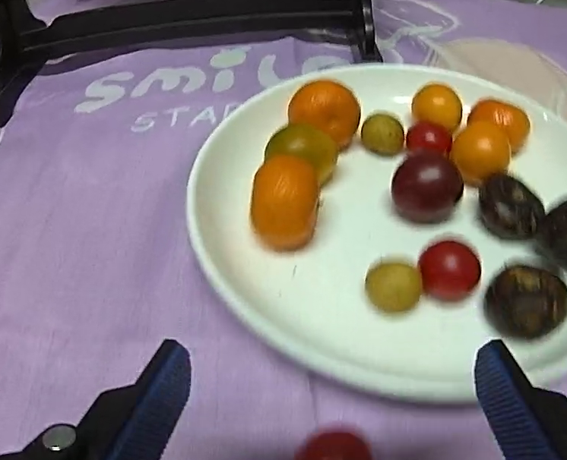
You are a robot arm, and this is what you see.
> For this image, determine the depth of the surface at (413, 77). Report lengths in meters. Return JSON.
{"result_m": 0.324}
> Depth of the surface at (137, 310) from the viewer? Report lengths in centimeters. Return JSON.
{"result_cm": 22.9}
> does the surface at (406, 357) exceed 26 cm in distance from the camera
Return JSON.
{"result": false}
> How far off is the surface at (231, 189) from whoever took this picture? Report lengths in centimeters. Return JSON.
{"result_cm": 26.5}
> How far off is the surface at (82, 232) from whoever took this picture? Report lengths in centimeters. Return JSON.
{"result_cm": 26.5}
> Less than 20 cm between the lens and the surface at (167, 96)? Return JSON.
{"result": false}
